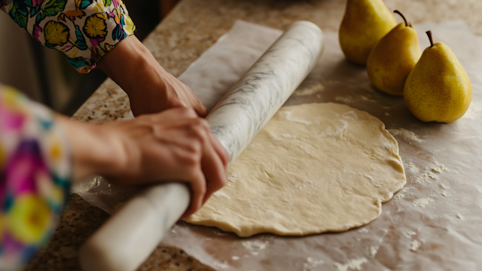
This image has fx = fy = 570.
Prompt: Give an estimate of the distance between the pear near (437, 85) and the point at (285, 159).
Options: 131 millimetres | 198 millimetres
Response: 198 millimetres

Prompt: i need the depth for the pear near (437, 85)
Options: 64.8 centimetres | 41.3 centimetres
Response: 64.8 centimetres

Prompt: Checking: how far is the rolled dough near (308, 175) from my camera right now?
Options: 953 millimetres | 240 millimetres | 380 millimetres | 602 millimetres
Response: 602 millimetres

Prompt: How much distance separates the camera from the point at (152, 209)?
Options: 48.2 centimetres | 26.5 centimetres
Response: 48.2 centimetres

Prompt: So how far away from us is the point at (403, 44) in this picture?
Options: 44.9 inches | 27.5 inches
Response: 27.5 inches

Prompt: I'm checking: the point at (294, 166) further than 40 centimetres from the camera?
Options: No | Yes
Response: Yes

